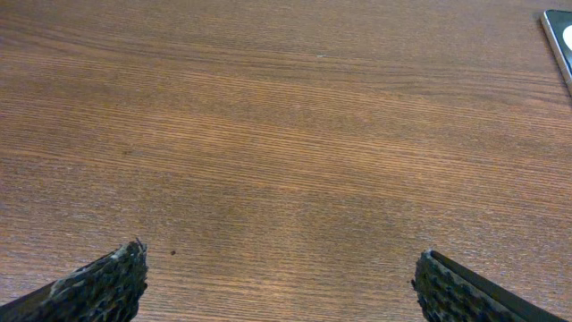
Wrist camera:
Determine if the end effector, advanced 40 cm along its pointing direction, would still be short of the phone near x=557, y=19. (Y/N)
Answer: N
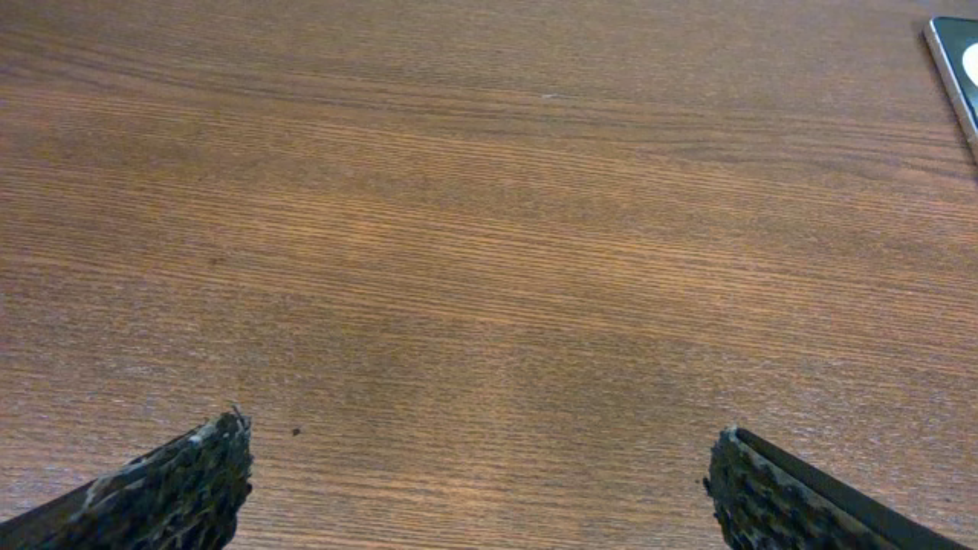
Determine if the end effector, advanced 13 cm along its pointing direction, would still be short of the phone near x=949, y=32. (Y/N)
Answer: Y
